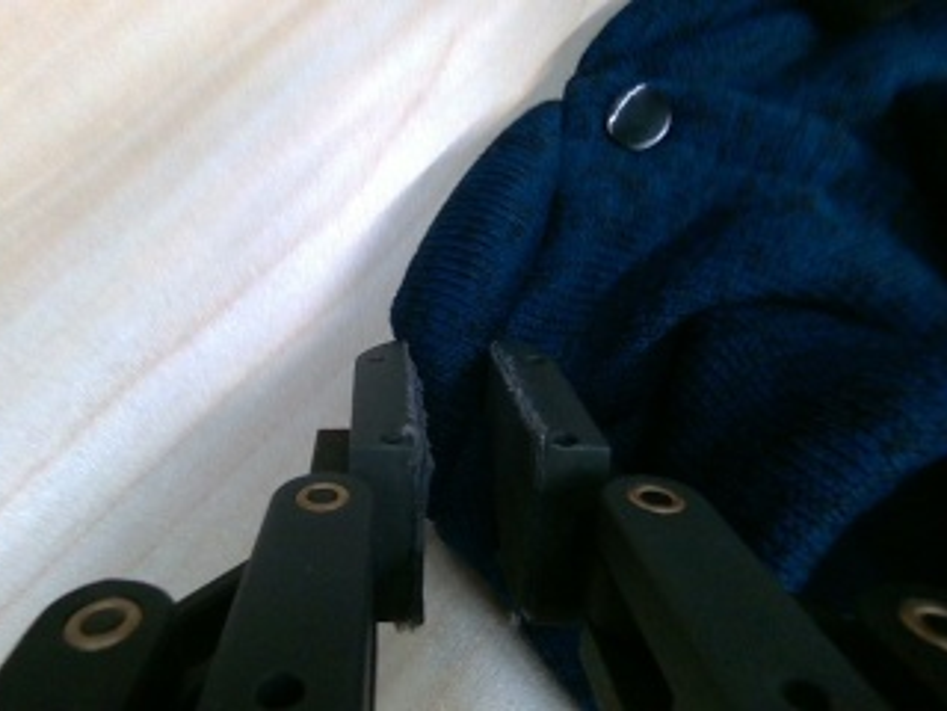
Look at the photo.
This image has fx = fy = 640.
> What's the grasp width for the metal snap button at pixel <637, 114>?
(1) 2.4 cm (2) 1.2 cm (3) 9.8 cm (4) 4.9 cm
2
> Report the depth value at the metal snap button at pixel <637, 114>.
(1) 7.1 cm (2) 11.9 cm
2
